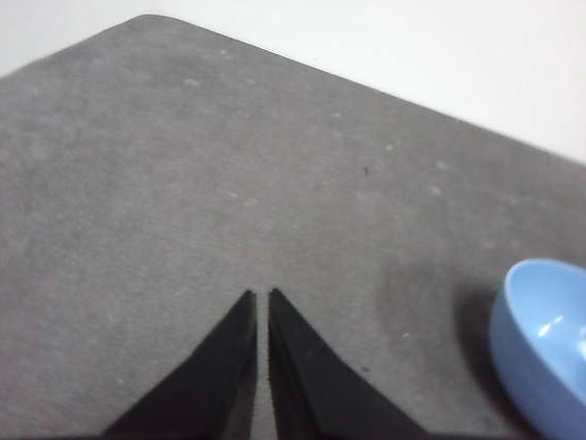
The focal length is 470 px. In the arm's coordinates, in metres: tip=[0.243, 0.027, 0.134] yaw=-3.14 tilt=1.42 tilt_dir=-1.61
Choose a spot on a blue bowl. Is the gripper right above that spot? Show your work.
Blue bowl: pixel (546, 340)
Going straight down, the gripper lands: below the picture
Offset right in the picture ≈ 0.224 m
Offset up in the picture ≈ 0.134 m
Picture right, in the arm's axes = (cos(yaw), sin(yaw)) = (cos(-3.14), sin(-3.14)) = (-1.000, -0.002)
Picture up, in the arm's axes = (-sin(yaw), cos(yaw)) = (0.002, -1.000)
Move = offset right · picture right + offset up · picture up = 0.224 · (-1.000, -0.002) + 0.134 · (0.002, -1.000) = (-0.224, -0.134) m
New position = tip + move = (0.243, 0.027) + (-0.224, -0.134) = (0.019, -0.107) m
Distance to move = √((-0.224)² + (-0.134)²) = 0.261 m
Lined up (within 0.02 m)? 0.261 ≥ 0.02, so no
